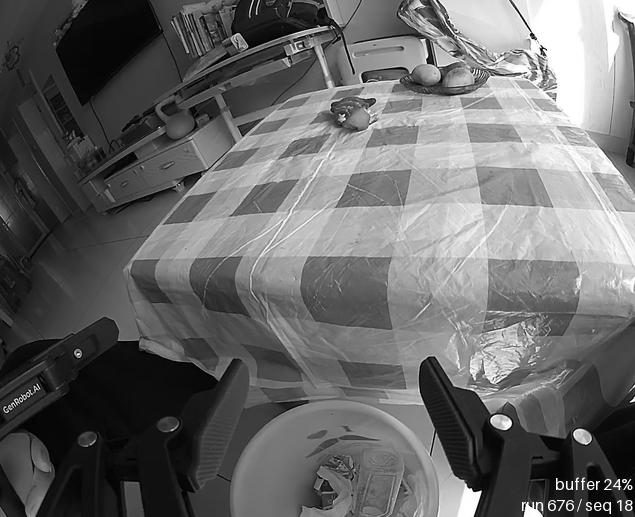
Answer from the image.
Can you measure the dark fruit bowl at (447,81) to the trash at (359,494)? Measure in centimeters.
61.1 cm
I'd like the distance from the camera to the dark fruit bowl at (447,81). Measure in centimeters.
35.9 cm
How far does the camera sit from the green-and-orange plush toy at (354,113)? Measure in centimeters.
33.9 cm
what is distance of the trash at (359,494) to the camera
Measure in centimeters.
32.2 cm
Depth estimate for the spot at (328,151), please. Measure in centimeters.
31.6 cm
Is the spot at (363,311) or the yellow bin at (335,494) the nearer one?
the spot at (363,311)
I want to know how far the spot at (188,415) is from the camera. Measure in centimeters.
7.7 cm
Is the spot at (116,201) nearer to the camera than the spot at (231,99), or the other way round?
the spot at (231,99)
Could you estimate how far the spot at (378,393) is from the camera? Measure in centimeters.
27.1 cm
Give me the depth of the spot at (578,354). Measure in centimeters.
13.9 cm
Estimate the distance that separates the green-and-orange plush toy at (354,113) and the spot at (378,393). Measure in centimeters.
32.0 cm
